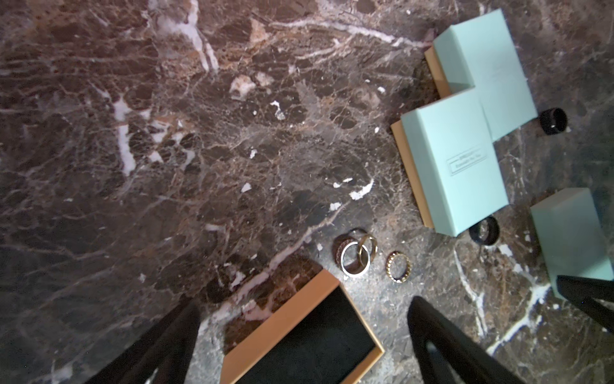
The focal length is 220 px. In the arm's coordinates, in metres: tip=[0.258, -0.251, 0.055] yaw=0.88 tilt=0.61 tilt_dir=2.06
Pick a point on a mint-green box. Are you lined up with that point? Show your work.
Mint-green box: at (474, 47)
Where the gripper would land, going straight down: (284, 277)
Offset right in the image: about 0.125 m
Offset up in the image: about 0.142 m
Image right, in the arm's axes = (cos(yaw), sin(yaw)) = (cos(0.88), sin(0.88)) = (0.637, 0.771)
Image up, in the arm's axes = (-sin(yaw), cos(yaw)) = (-0.771, 0.637)
Move = offset right * image right + offset up * image up = 0.125 * (0.637, 0.771) + 0.142 * (-0.771, 0.637) = (-0.030, 0.187) m
New position = tip + move = (0.258, -0.251) + (-0.030, 0.187) = (0.228, -0.064) m
Distance to move = sqrt((-0.030)^2 + 0.187^2) = 0.189 m
Lined up (within 0.02 m)? 0.189 >= 0.02, so no
